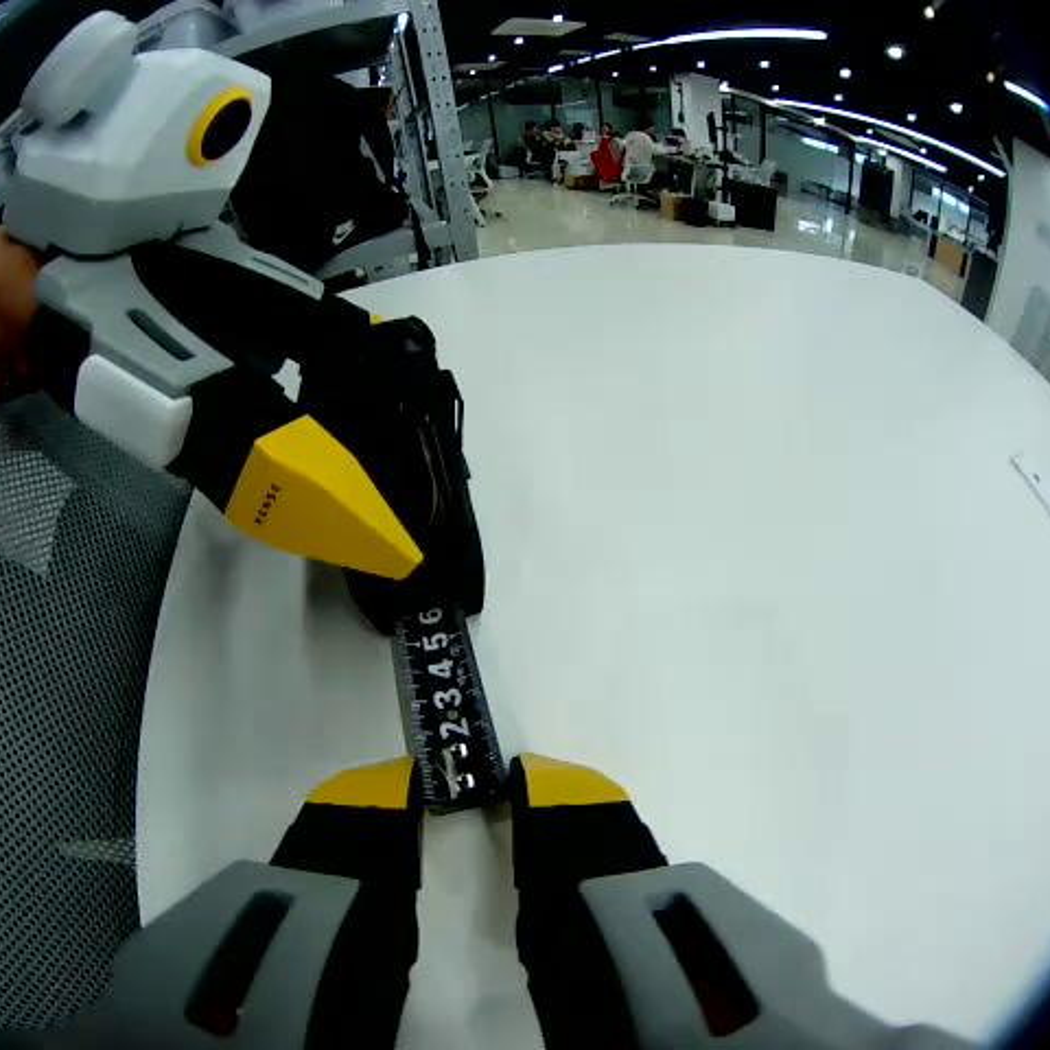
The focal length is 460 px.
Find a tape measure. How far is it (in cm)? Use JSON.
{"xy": [451, 738], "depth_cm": 11.9}
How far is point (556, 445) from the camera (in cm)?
21.3
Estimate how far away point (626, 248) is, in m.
0.430
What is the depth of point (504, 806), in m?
0.113
